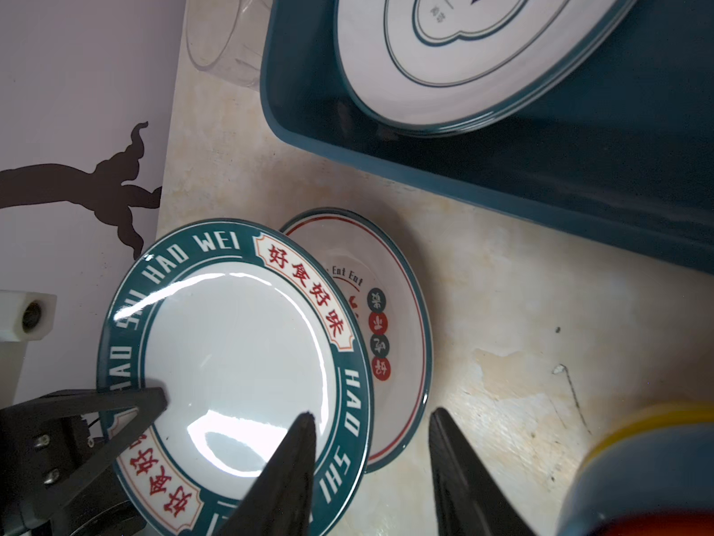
find the forward offset of the plastic bin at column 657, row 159 from the fingertips along the tool axis Answer: 9 cm ahead.
How far ahead along the tool axis is the white plate at column 366, row 265 from the TCP? Answer: 16 cm from the fingertips.
For alignment with the plastic bin, would you move the gripper left or right? Answer: Looks like right.
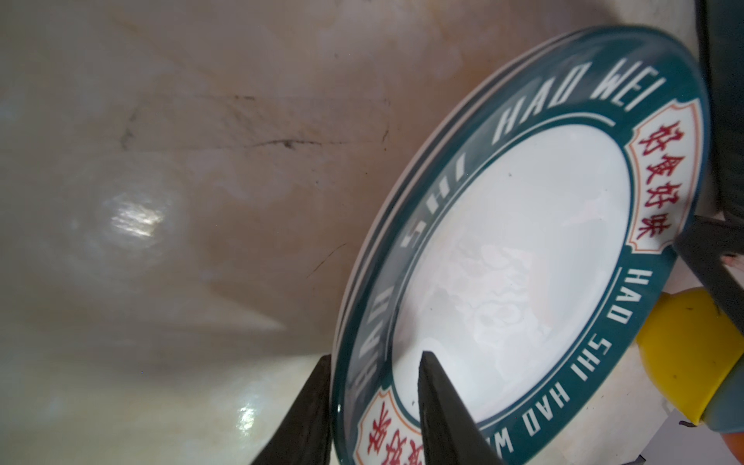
find the forward offset of the top plate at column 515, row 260 from the fingertips along the tool axis Answer: 3 cm ahead.
How far ahead along the tool axis is the yellow bowl at column 672, row 333 from the TCP? Answer: 9 cm from the fingertips.
For alignment with the top plate, would you move the gripper left or right? Answer: Looks like right.
